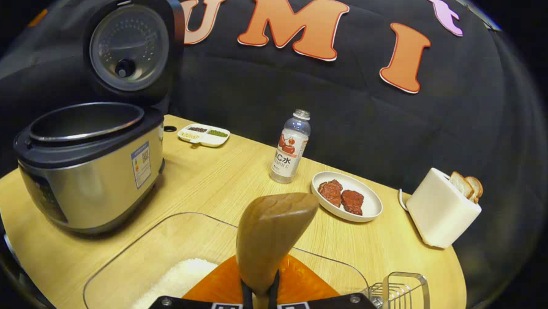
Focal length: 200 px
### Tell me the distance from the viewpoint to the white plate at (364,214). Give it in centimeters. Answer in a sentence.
From the lens, the white plate at (364,214) is about 41.5 cm away.

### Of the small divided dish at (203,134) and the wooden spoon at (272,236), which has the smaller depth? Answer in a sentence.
Weighing the small divided dish at (203,134) against the wooden spoon at (272,236) for camera distance, the nearer is the wooden spoon.

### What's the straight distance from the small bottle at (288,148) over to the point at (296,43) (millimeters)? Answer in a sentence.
Measured in 3D, the distance from the small bottle at (288,148) to the point at (296,43) is 452 mm.

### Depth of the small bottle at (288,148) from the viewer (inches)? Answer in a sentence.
Relative to the camera, the small bottle at (288,148) sits at a depth of 17.9 in.

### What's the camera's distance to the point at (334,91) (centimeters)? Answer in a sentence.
The distance from the camera to the point at (334,91) is 62.9 cm.

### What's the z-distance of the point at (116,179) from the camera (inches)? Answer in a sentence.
The point at (116,179) has a depth from the camera of 7.1 in.

